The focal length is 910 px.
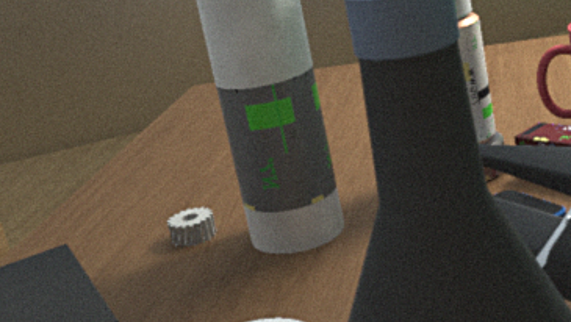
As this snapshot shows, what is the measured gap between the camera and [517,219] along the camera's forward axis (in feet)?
1.511

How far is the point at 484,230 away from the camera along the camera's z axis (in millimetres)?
261

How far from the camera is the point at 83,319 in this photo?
2.006 ft

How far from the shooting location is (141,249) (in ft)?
2.933

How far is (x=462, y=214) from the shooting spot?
0.850 ft

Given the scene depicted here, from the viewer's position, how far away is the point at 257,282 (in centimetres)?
77.9
